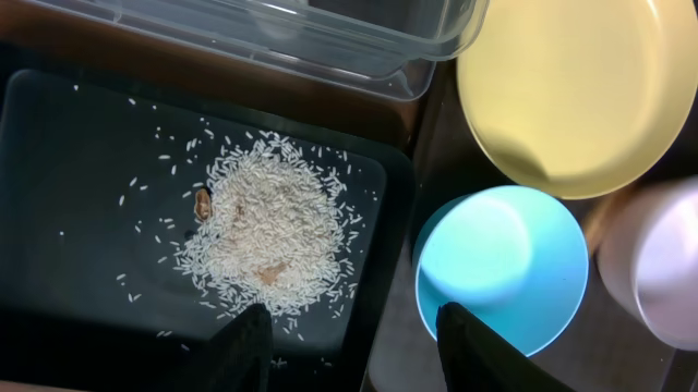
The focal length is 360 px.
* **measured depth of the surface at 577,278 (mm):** 240
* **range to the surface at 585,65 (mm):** 264
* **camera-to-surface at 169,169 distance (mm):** 235
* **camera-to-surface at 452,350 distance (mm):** 83
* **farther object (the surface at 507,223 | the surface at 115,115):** surface at 507,223
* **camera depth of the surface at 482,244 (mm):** 270
